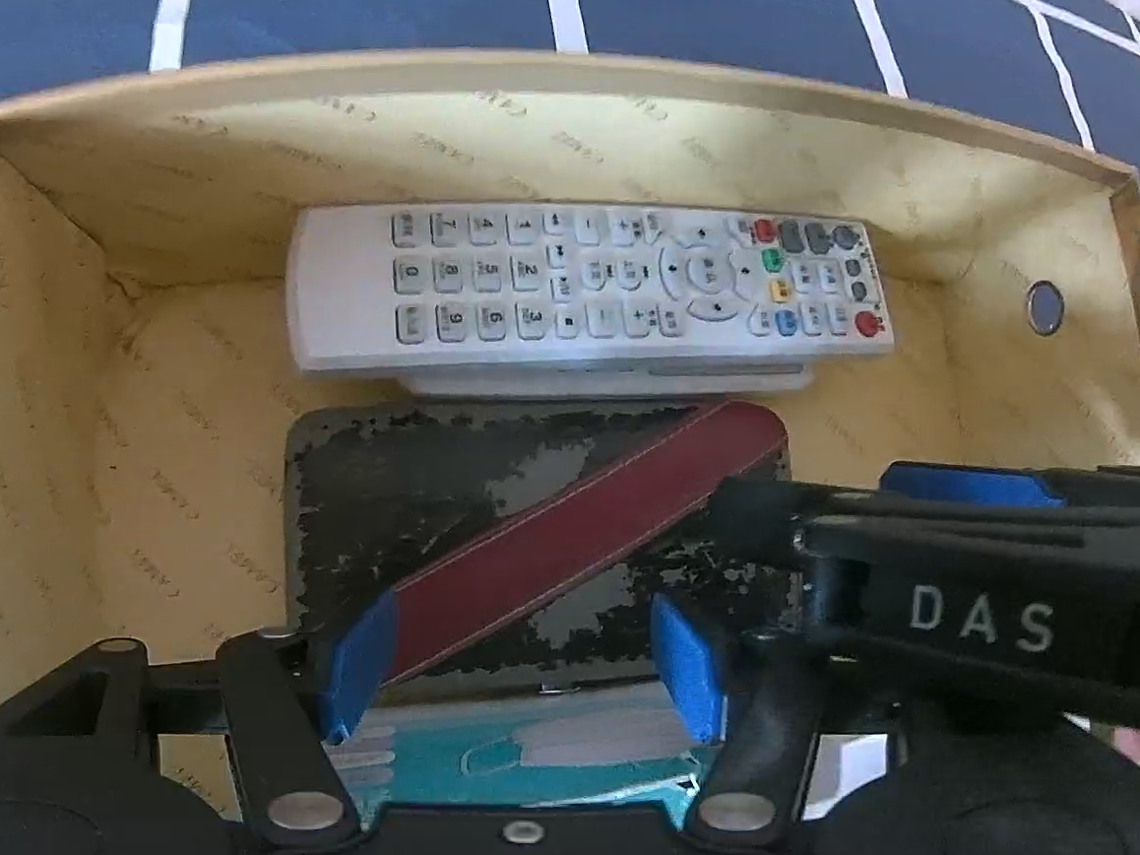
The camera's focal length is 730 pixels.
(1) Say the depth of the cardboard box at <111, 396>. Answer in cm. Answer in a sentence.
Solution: The z-distance from the camera to the cardboard box at <111, 396> is 20.3 centimeters.
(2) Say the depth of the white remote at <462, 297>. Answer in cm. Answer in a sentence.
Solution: The z-distance from the camera to the white remote at <462, 297> is 18.1 centimeters.
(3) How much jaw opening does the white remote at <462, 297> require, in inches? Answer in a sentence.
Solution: The breadth of the white remote at <462, 297> is about 2.1 inches.
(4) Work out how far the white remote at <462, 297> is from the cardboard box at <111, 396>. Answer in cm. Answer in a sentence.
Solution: The actual distance between the white remote at <462, 297> and the cardboard box at <111, 396> is close to 11.7 centimeters.
